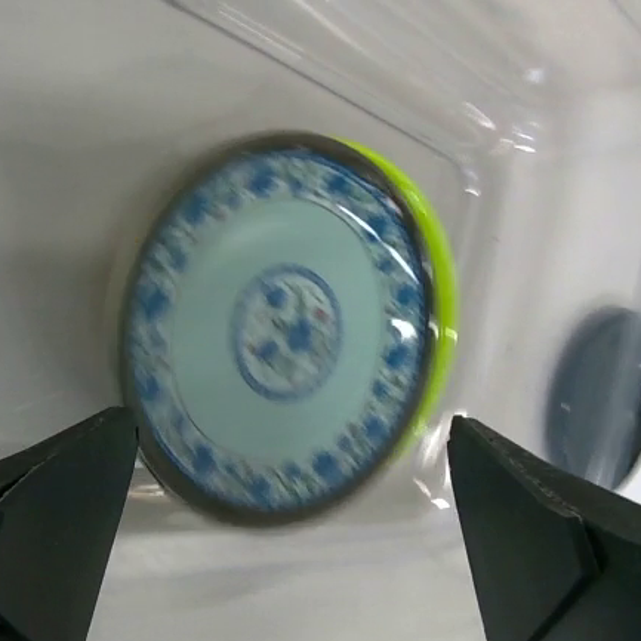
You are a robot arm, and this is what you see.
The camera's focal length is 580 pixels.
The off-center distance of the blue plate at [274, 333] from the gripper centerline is 1.0 centimetres left.
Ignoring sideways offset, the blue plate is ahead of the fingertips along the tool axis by 7.3 centimetres.
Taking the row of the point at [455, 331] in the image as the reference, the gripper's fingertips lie below it.
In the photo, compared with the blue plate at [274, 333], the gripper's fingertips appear lower.
